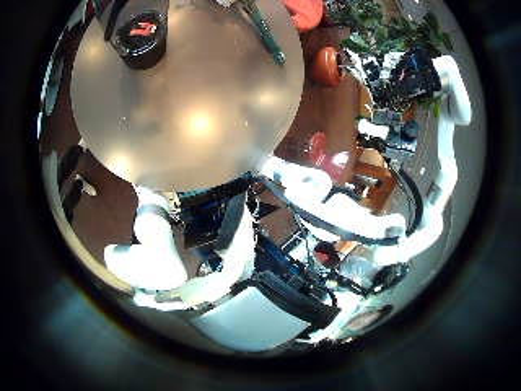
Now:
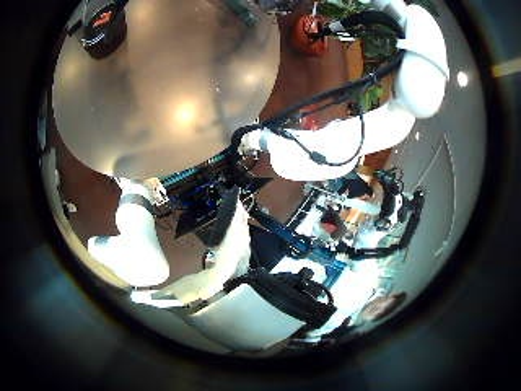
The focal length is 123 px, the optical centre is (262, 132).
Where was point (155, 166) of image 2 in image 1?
[180, 183]
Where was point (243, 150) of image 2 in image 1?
[256, 176]
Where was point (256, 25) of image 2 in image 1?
[285, 62]
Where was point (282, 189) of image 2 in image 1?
[280, 213]
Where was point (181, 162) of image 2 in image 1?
[204, 182]
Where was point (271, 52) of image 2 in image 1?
[295, 91]
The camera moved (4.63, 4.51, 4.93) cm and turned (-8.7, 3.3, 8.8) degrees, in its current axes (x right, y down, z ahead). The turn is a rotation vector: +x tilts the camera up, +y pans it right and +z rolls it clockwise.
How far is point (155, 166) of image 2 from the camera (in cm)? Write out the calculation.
In image 1: (180, 183)
Lens distortion: too large to triangulate
Depth by eye ≈ 24.5 cm
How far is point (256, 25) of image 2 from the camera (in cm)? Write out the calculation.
In image 1: (285, 62)
Lens distortion: too large to triangulate
Depth by eye ≈ 38.2 cm
